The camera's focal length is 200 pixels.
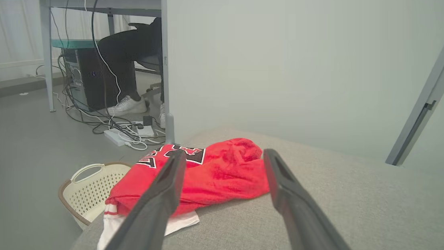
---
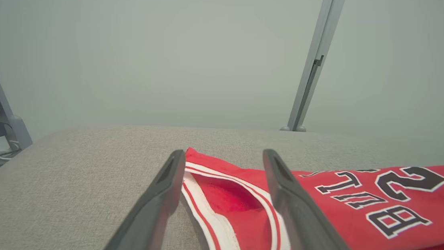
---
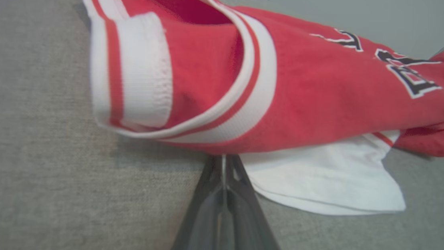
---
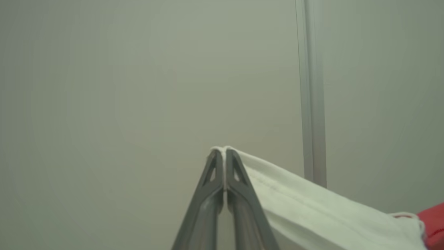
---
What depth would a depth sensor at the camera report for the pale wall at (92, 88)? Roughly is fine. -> That's 38 centimeters.
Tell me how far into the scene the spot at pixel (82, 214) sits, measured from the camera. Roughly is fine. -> Around 36 centimeters.
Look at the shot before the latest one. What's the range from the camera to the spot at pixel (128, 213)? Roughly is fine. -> Somewhere near 7 centimeters.
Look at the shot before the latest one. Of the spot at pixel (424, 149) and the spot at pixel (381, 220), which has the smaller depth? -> That would be the spot at pixel (381, 220).
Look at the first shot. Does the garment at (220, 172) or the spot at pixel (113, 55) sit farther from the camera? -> It's the spot at pixel (113, 55).
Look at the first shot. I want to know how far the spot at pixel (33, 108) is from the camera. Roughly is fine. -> Somewhere near 158 centimeters.
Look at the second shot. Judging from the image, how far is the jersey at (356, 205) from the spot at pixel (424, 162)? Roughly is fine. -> About 32 centimeters, straight-line.
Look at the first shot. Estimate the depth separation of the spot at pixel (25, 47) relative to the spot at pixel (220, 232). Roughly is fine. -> That's about 171 centimeters.
